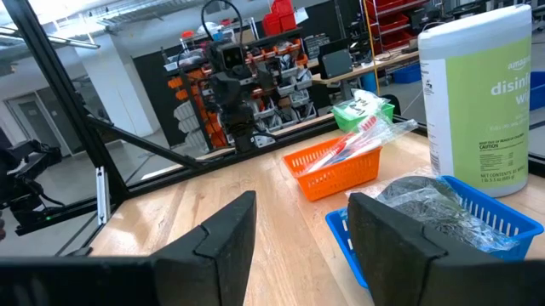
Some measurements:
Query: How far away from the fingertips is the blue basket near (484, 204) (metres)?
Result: 0.250
